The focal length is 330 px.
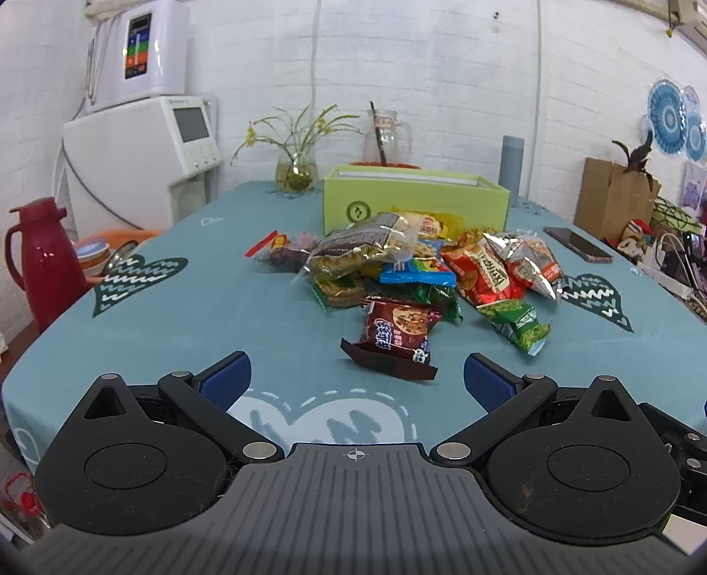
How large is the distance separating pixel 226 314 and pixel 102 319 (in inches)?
5.94

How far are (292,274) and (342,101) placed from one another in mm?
667

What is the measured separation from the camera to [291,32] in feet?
2.42

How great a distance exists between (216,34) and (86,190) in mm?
600

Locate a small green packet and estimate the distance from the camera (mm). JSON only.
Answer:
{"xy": [519, 324], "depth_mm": 264}

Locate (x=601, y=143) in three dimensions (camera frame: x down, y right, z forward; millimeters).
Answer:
(-465, 835, 845)

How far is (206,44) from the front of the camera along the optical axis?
735 mm

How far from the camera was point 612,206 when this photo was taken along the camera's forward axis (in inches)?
31.13

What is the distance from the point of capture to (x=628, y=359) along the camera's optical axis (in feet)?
0.80

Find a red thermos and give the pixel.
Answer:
(38, 261)

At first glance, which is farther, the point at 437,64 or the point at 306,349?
the point at 437,64

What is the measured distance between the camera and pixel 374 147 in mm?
824

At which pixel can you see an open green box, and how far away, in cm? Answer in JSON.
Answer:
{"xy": [414, 198], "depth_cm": 46.7}

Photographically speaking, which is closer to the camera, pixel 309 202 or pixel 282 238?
pixel 282 238

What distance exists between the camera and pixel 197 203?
87.0 cm

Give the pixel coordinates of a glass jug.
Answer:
(386, 139)

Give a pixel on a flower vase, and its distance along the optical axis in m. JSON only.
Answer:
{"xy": [297, 170], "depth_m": 0.790}

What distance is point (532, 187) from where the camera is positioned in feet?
3.05

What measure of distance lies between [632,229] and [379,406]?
105.5 centimetres

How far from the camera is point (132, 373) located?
0.22 meters

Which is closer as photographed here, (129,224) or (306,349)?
(306,349)

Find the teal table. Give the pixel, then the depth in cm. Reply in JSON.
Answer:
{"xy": [211, 310], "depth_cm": 30.8}

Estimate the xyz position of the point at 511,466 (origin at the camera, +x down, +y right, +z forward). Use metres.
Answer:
(0.037, 0.030, 0.052)
